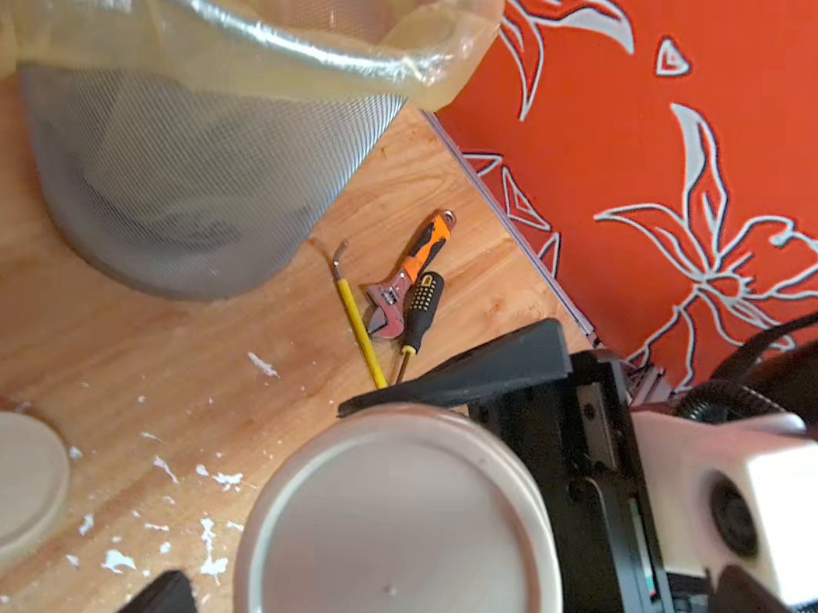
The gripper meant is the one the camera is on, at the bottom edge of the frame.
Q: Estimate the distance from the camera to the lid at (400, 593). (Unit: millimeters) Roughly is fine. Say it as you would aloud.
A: One hundred fifteen millimetres.
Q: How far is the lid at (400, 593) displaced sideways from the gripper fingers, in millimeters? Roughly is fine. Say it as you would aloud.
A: Left eleven millimetres.
